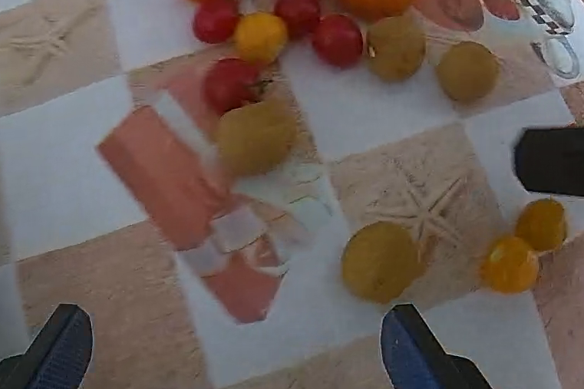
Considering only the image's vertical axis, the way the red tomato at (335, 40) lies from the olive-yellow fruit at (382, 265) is up.
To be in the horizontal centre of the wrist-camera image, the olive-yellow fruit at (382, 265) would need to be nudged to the left.
